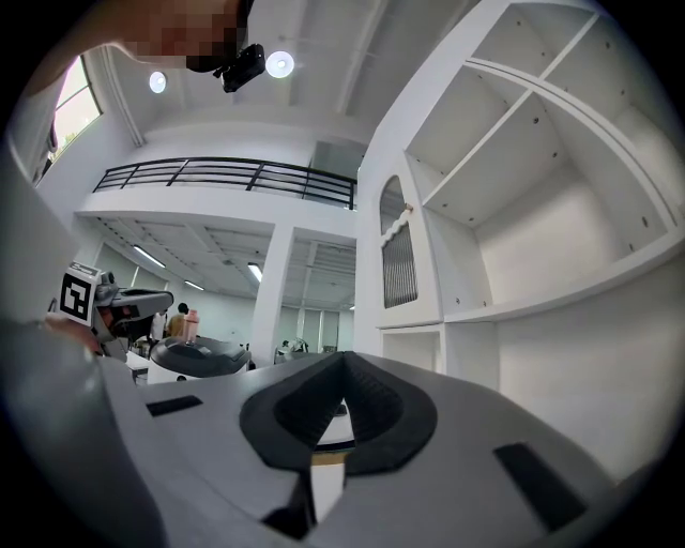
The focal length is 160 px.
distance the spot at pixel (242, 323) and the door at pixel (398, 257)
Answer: ~577 cm
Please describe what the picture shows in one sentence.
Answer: The picture shows a wide-angle view past a grey and black gripper into a bright white interior, with a white shelving unit on the right and a railed upper level in the background.
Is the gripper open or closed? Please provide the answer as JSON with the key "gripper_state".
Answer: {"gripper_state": "open"}
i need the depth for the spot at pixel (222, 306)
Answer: I'd say 463 cm.
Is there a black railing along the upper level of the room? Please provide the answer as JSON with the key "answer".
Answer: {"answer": "yes"}
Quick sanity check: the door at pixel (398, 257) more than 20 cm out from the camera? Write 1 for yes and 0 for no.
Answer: 1
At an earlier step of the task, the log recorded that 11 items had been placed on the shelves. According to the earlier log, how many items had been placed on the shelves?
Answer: The log recorded that 11 items had been placed on the shelves.
